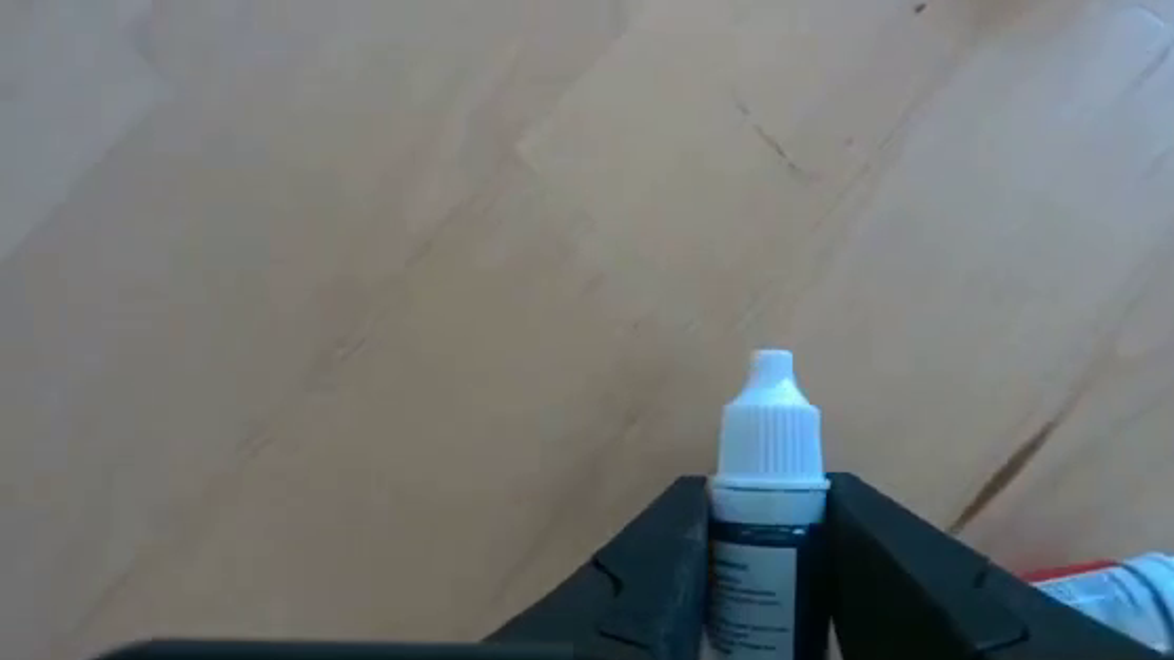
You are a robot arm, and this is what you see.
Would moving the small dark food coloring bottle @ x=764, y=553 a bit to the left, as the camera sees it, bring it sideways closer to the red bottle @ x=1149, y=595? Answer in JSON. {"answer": "no"}
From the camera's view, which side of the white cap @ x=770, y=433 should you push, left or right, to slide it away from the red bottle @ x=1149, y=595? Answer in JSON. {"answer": "right"}
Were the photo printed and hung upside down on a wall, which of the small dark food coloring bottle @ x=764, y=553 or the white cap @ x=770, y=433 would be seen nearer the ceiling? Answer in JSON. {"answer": "the small dark food coloring bottle"}
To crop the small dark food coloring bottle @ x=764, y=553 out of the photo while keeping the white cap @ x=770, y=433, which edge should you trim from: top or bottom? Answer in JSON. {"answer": "bottom"}
